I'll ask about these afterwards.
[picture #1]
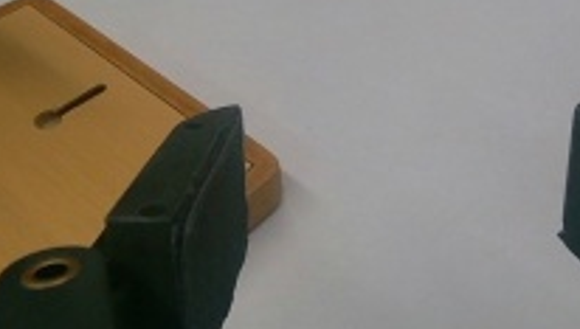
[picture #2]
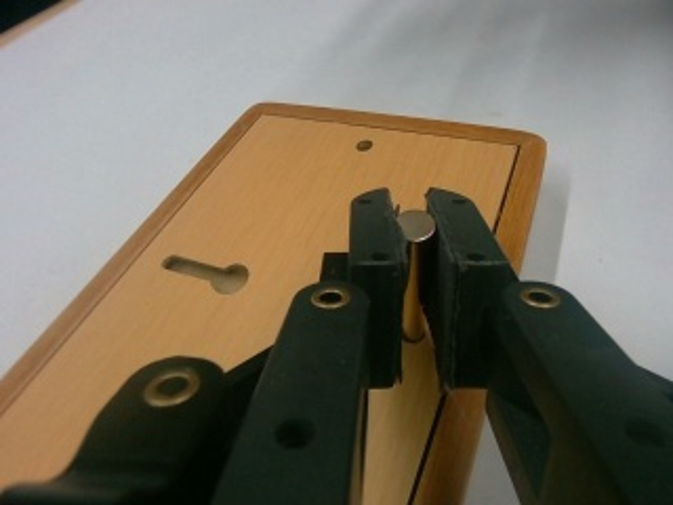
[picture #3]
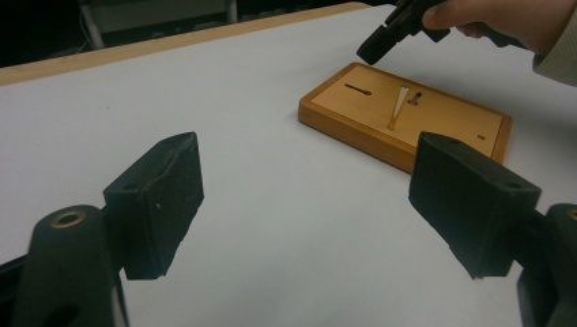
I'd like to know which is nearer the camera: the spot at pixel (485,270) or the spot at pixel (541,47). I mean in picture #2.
The spot at pixel (485,270).
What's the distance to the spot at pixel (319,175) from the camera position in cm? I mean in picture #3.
23.8 cm.
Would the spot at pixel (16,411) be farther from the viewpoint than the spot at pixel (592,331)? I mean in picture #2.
Yes.
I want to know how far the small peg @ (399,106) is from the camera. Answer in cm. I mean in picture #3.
25.9 cm.
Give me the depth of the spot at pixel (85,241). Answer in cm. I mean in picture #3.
5.8 cm.
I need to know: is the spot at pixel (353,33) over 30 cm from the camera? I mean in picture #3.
Yes.
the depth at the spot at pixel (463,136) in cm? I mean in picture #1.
25.1 cm.
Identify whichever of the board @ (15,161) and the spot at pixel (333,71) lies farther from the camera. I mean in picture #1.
The spot at pixel (333,71).
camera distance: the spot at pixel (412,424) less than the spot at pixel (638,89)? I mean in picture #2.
Yes.
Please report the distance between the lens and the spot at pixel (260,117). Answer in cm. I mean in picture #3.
29.1 cm.
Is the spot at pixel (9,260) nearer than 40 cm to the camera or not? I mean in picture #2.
Yes.
